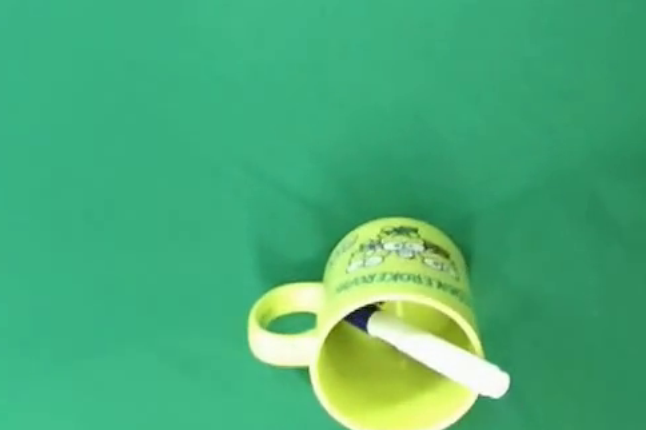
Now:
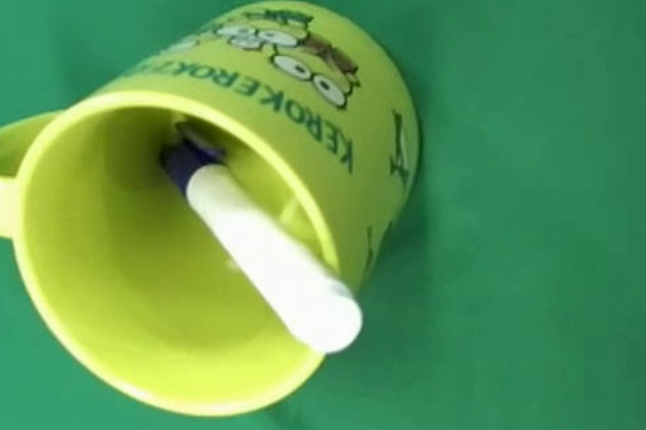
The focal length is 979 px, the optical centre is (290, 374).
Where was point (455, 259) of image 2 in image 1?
[492, 335]
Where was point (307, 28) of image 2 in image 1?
[420, 236]
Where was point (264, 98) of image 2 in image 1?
[436, 285]
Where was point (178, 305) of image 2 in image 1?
[368, 385]
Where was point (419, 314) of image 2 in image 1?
hidden
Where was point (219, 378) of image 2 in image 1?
[411, 419]
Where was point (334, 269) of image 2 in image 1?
[483, 359]
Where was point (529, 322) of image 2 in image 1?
[535, 363]
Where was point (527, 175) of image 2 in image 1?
[529, 288]
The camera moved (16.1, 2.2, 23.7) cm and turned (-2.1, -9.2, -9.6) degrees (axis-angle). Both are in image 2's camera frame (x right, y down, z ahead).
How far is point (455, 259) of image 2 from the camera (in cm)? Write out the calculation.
Same point in image 1: (492, 335)
Lens distortion: small
Corrected for the turn = (492, 335) rotated by (2.1, 9.2, 9.6) degrees = (670, 346)
Shift in x = 670 - 455 = 215 px
Pixels from centre = 670 - 290 = 380 px
Depth = (focal length · move right - pixels from centre · move ahead) / shift = (979 · 16.1 - 380 · 23.7) / 215 = (15761.9 - 9006) / 215 = 6755.9 / 215 = 31.4 cm
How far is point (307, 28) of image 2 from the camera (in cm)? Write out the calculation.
Same point in image 1: (420, 236)
Lens distortion: small
Corrected for the turn = (420, 236) rotated by (2.1, 9.2, 9.6) degrees = (611, 232)
Shift in x = 611 - 307 = 304 px
Pixels from centre = 611 - 290 = 321 px
Depth = (focal length · move right - pixels from centre · move ahead) / shift = (979 · 16.1 - 321 · 23.7) / 304 = (15761.9 - 7607.7) / 304 = 8154.2 / 304 = 26.8 cm
